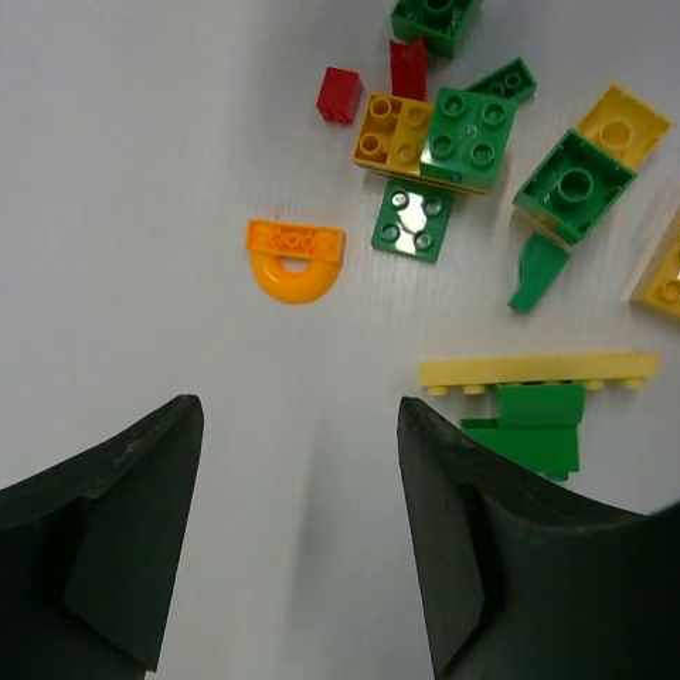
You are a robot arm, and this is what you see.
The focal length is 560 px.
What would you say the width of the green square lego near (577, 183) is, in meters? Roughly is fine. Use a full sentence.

The green square lego near (577, 183) is approximately 0.03 meters in width.

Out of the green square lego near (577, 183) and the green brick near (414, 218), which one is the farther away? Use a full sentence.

Seen from the camera, of the green square lego near (577, 183) and the green brick near (414, 218) the further one is the green brick.

